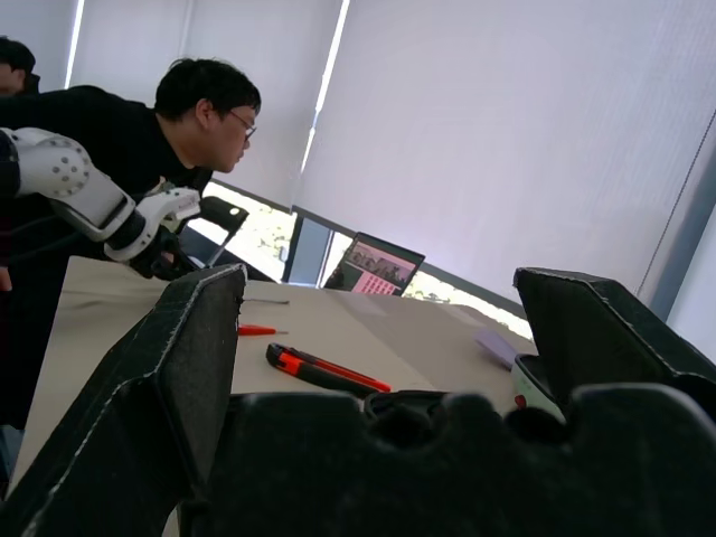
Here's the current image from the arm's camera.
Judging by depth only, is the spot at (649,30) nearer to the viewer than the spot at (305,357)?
no
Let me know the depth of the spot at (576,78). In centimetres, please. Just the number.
97.6
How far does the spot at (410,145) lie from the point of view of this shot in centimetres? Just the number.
131.1
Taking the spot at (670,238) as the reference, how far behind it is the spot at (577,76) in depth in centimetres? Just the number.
14.5
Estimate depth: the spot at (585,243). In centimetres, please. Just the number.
93.3
